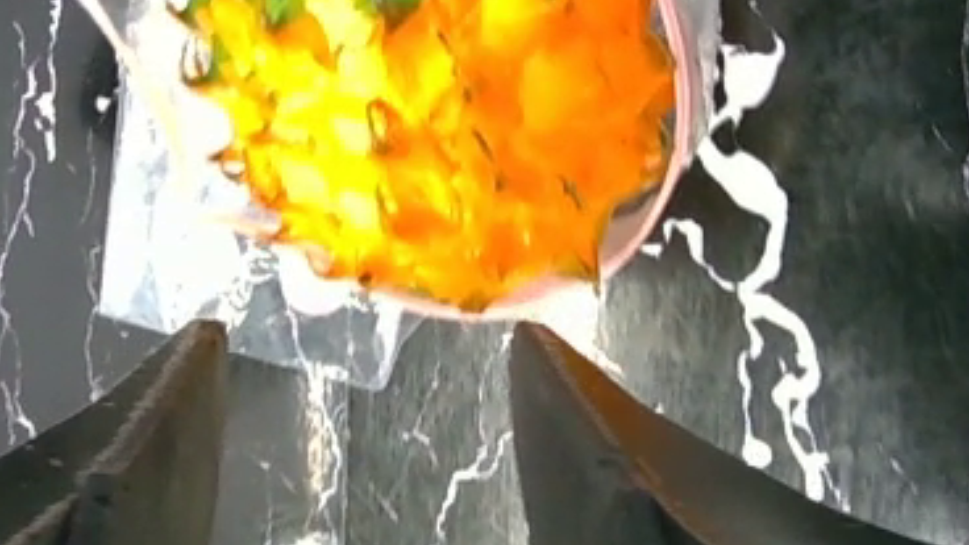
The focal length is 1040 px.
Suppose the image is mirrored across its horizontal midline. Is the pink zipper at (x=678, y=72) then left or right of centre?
right
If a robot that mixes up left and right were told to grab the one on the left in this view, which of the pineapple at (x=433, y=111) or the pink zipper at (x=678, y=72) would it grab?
the pink zipper
